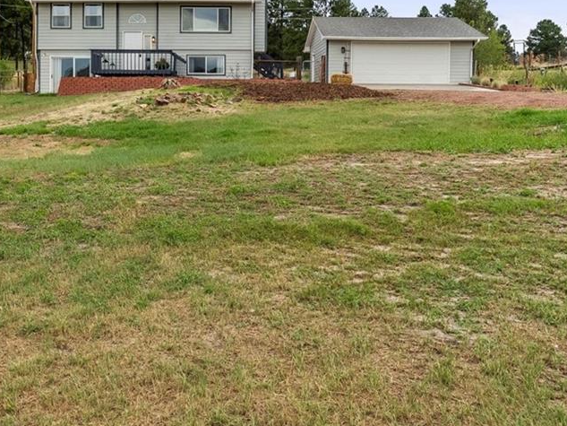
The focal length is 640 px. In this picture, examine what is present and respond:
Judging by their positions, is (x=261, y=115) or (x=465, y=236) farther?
(x=261, y=115)

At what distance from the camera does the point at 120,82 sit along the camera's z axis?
26508 millimetres

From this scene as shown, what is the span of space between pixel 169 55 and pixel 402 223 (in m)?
24.8

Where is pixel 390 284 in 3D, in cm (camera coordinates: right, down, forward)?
(80, 52, 519)

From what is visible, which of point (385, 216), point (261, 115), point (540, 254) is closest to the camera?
point (540, 254)

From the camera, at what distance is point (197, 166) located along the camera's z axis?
33.0ft

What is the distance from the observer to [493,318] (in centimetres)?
458

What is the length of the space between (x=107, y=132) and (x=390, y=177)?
26.0ft

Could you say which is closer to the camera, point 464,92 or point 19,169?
point 19,169

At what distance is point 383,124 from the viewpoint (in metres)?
14.9

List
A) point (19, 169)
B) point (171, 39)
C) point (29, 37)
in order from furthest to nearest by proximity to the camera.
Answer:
1. point (29, 37)
2. point (171, 39)
3. point (19, 169)

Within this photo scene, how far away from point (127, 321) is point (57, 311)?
55 centimetres

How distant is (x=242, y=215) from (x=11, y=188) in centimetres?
356

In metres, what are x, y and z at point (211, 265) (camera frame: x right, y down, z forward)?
(-0.63, 0.42, 5.52)

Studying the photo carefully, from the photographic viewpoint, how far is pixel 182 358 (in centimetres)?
390

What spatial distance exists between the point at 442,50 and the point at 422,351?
107 ft

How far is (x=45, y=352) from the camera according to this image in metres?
3.92

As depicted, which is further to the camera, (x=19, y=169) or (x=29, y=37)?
(x=29, y=37)

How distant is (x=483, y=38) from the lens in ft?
115

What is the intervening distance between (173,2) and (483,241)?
28.0 meters

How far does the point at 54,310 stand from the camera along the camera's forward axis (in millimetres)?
4540

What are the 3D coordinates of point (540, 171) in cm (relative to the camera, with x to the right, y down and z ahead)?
(358, -64, 941)

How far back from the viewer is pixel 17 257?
570cm
